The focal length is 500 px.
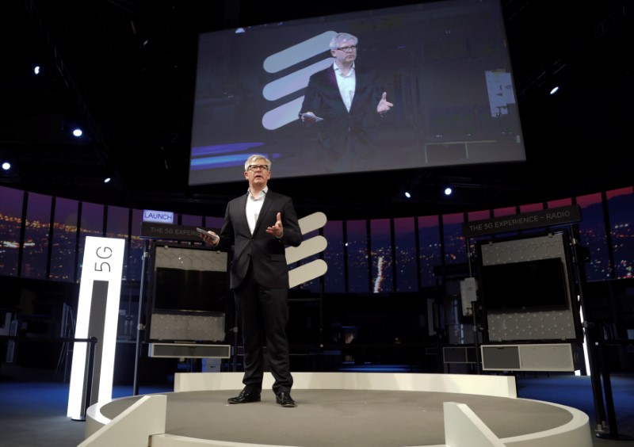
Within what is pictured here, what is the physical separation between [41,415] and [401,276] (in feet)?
40.6

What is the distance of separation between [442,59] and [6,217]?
39.7ft

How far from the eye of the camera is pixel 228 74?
620cm

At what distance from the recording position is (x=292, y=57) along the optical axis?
6.09m

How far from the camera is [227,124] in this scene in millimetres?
6062

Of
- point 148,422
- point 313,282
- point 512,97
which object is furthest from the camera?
point 313,282

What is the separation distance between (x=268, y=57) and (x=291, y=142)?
3.80 ft

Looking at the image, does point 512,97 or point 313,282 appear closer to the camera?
point 512,97

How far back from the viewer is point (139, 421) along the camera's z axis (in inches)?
57.2

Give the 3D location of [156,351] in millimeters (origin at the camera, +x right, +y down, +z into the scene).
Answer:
(-1401, 1117, 4328)

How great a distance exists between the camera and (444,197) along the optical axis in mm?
13562

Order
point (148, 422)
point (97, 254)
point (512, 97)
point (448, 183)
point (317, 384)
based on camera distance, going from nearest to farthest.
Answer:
point (148, 422) < point (317, 384) < point (97, 254) < point (512, 97) < point (448, 183)

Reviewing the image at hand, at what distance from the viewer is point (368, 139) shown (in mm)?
5707

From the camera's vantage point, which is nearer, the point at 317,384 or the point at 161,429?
the point at 161,429

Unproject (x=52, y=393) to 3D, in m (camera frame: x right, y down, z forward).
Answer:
(-3.25, 2.09, 6.09)

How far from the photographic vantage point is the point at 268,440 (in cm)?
146

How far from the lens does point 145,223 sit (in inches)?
175

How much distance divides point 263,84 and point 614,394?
586cm

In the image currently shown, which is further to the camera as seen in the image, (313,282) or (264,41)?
(313,282)

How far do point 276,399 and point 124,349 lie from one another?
5.93m

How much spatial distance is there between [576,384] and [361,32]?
6.28 m

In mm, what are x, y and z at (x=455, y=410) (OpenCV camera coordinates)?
(369, 498, 1324)

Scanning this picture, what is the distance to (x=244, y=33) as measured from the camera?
6273 millimetres
